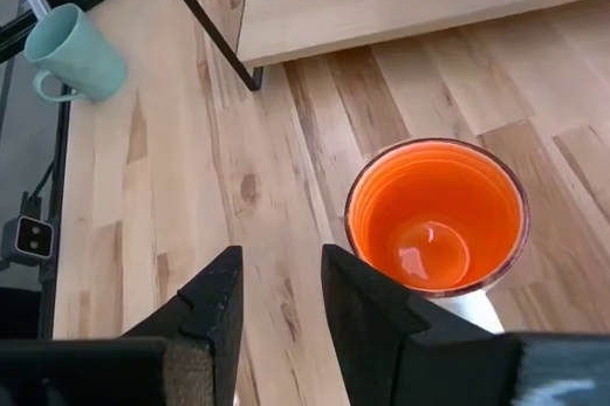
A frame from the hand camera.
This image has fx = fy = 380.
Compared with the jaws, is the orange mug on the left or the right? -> Right
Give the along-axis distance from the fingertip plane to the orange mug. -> 151 millimetres
